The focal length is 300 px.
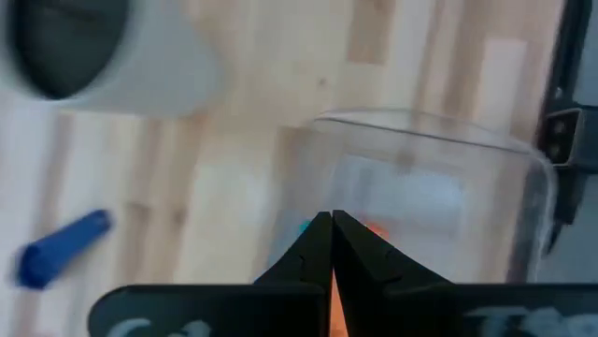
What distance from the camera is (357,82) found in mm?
307

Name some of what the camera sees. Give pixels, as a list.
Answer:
- clear basket (424, 178)

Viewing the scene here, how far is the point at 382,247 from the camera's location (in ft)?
0.24

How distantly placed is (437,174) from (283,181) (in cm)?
15.2

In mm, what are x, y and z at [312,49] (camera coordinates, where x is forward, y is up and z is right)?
(319, 129, 11)

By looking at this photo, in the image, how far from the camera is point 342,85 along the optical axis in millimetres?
310

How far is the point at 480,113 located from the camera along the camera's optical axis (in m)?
0.28

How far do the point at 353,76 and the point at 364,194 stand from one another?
0.394 ft

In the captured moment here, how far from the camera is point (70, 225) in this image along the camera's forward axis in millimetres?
350

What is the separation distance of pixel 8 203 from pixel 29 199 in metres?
0.03

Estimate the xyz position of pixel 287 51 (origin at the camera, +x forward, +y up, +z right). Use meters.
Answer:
(0.324, 0.129, -0.015)

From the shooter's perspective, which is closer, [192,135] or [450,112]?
[450,112]

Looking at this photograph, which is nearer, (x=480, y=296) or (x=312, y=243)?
(x=480, y=296)

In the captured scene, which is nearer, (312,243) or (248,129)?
(312,243)

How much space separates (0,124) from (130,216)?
0.24m

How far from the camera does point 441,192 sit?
0.29 metres

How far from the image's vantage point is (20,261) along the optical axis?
0.35 meters

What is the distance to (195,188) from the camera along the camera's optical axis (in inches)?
13.32
